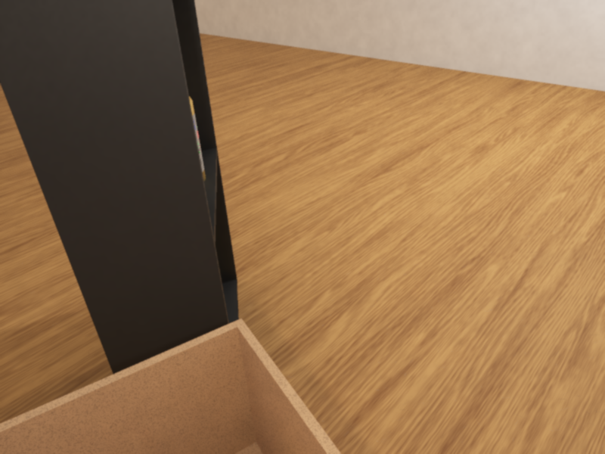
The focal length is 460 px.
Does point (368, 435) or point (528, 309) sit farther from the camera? point (528, 309)
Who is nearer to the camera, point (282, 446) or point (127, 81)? point (127, 81)
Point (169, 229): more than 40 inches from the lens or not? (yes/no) no
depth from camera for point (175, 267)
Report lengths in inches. around 21.4 inches
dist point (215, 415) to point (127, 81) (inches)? around 15.7 inches
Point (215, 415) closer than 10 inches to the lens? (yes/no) no
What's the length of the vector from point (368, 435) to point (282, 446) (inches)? around 6.9 inches
